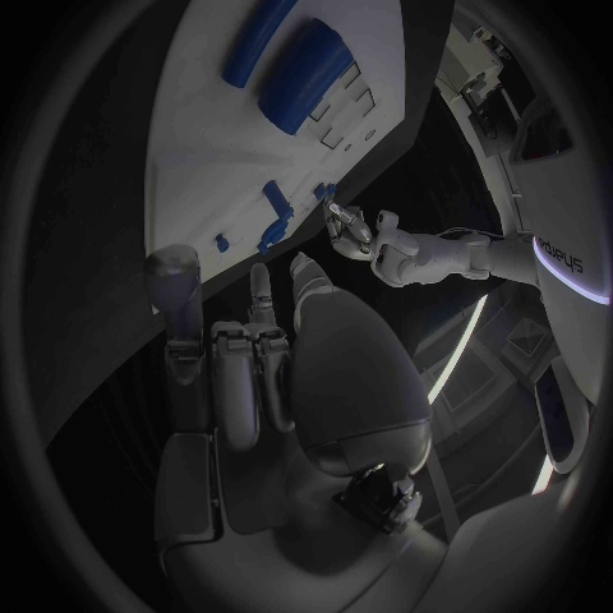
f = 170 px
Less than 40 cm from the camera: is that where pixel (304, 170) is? yes
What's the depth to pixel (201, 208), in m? about 0.122 m
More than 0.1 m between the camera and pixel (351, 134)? yes
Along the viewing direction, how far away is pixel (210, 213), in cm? about 13.6 cm
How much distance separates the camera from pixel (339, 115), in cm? about 12.4 cm
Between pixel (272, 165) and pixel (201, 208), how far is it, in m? about 0.074 m
